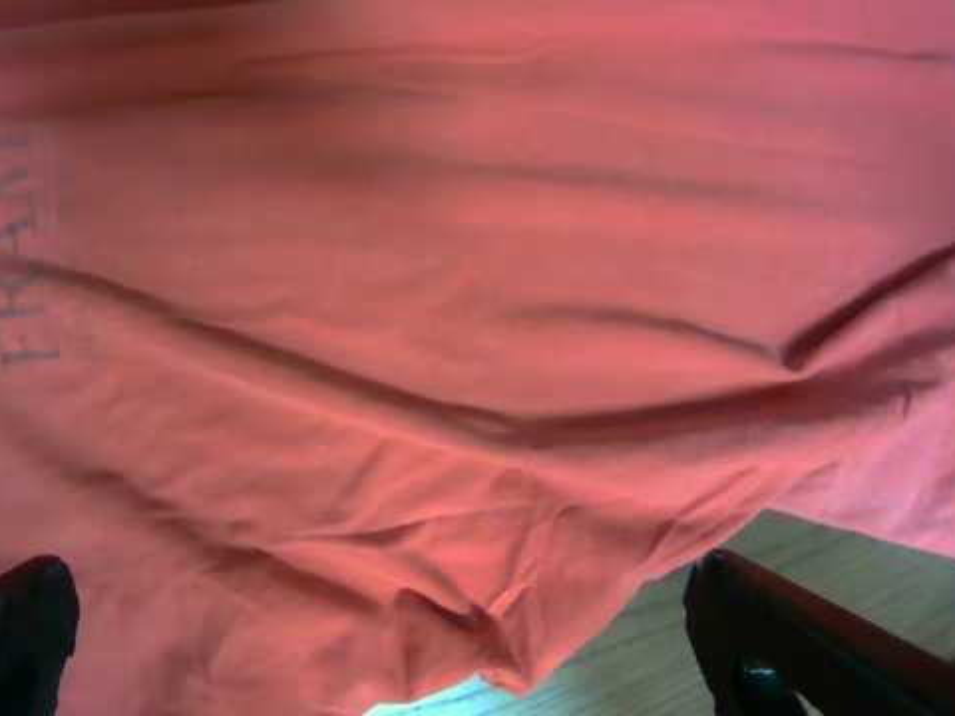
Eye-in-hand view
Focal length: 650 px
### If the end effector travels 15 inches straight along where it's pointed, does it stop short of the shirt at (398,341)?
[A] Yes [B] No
[B] No

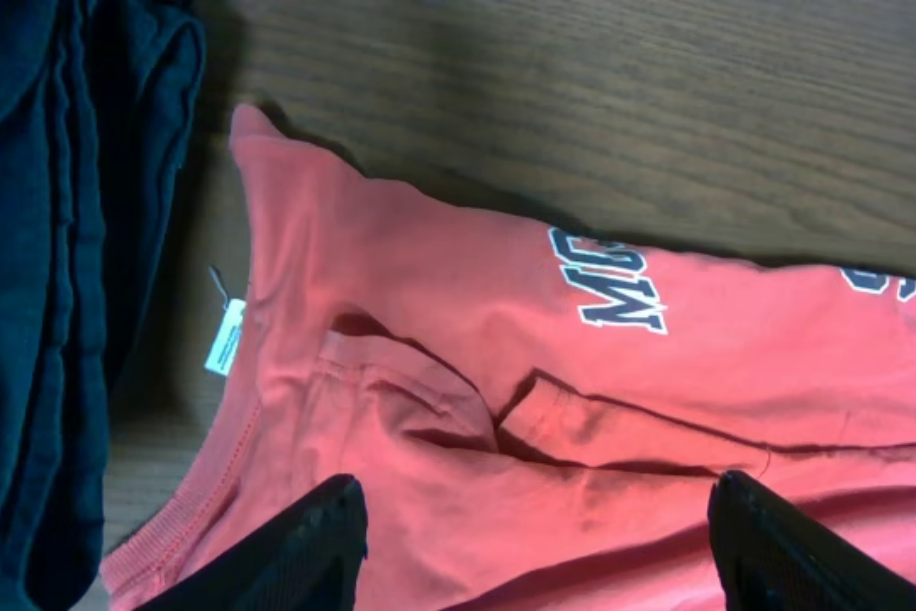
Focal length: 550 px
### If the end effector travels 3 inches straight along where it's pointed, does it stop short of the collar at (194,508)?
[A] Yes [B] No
[A] Yes

